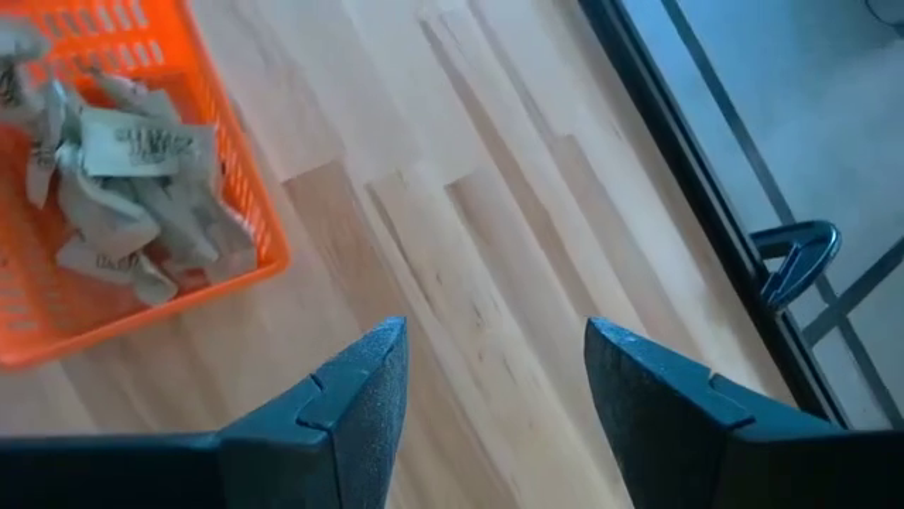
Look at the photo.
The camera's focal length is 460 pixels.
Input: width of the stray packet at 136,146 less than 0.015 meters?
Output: No.
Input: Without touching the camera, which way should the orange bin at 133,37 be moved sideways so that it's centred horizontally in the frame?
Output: Right.
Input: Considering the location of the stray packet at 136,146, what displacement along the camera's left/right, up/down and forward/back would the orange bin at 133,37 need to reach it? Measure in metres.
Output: Right by 0.011 meters; down by 0.058 meters; back by 0.013 meters.
